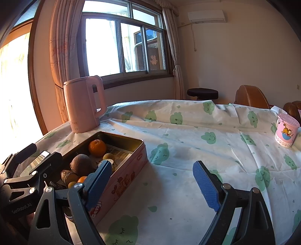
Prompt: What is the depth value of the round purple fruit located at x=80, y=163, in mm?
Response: 187mm

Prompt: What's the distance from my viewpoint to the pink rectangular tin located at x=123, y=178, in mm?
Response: 173mm

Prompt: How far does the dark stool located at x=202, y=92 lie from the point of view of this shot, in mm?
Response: 1782mm

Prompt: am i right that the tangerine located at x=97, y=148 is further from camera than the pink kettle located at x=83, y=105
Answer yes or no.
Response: no

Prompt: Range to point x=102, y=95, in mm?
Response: 398mm

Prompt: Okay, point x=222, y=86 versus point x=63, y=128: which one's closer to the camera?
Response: point x=63, y=128

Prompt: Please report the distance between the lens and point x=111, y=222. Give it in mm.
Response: 121mm

